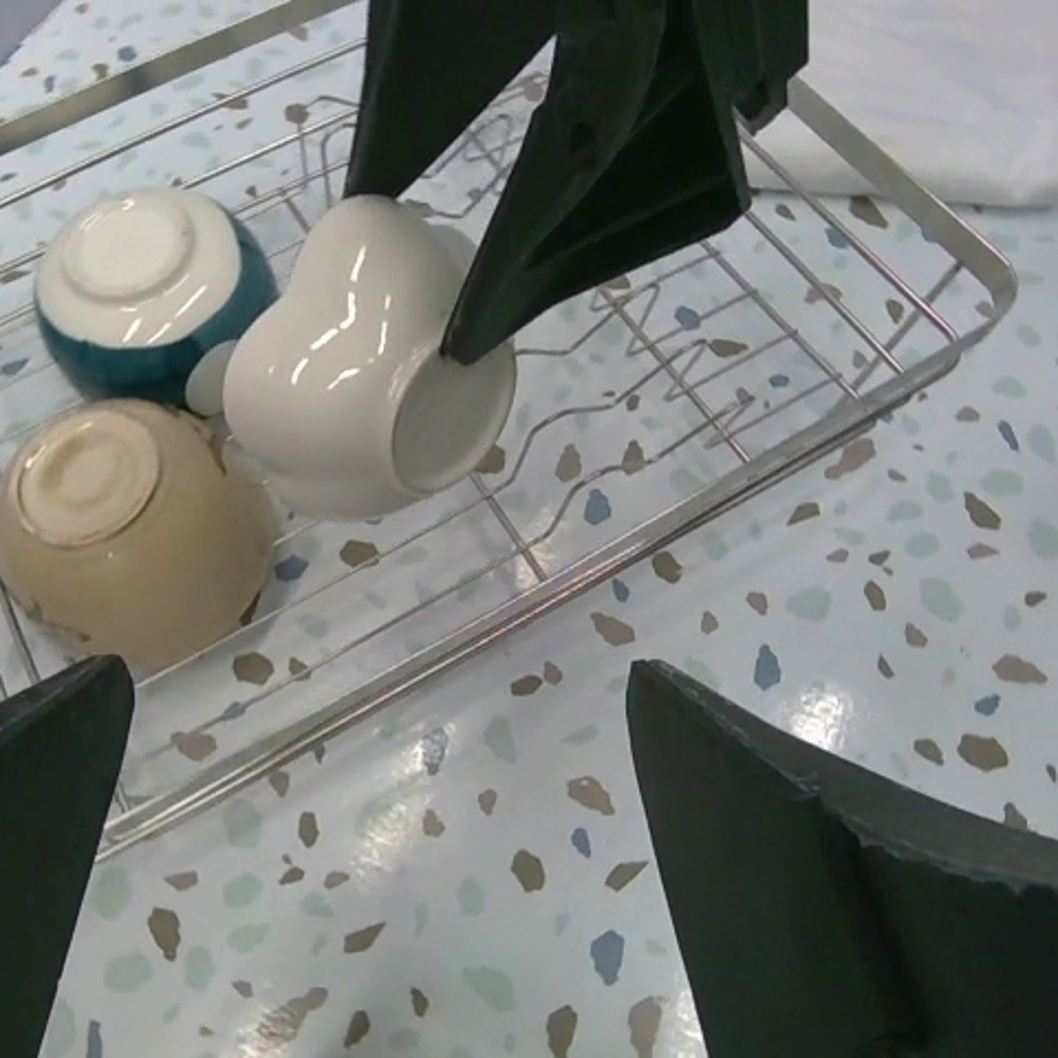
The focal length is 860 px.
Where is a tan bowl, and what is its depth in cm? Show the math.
Pixel: (133, 534)
Edges: (29, 441), (235, 628)
Size in the image = √((235 − 29)² + (628 − 441)²) = 278 px
True size ≈ 10.9 cm
Distance from the camera = focal length × true size ÷ size in the image = 860 × 10.9 ÷ 278 = 33.7 cm
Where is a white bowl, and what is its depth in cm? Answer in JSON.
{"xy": [362, 424], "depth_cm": 22.5}
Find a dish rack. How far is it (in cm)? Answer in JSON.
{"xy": [686, 384], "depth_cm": 42.8}
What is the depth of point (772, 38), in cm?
16.6
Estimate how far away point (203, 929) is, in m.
0.339
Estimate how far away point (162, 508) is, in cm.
32.2
